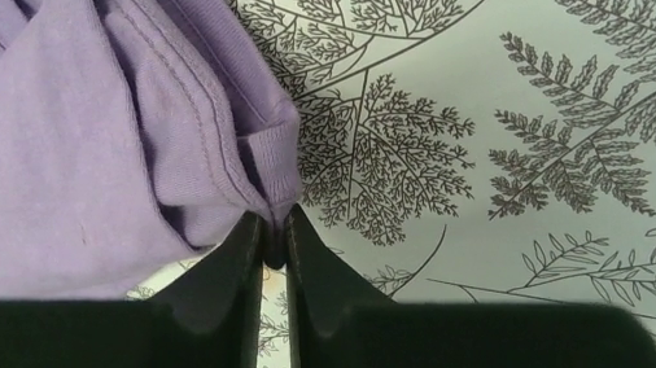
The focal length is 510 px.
Along the camera's viewing axis, the lilac cloth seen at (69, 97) is 0.16 metres out.
Aligning the TCP with the lilac cloth requires a shift to the left.
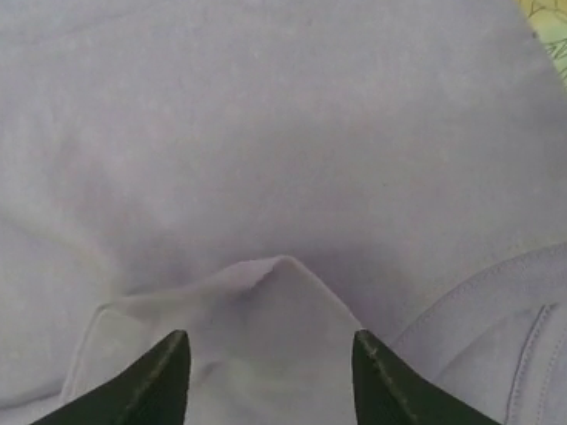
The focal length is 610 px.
Along the camera's viewing axis, the lilac cloth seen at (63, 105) is 0.22 metres out.
Aligning the TCP with the lilac cloth requires a shift to the left.
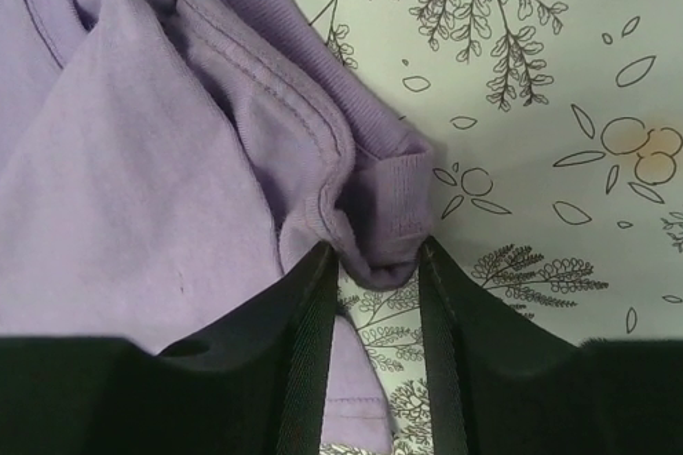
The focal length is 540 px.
Along the camera's viewing axis, the lilac cloth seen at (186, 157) is 0.17 metres out.
Aligning the TCP with the lilac cloth requires a shift to the left.
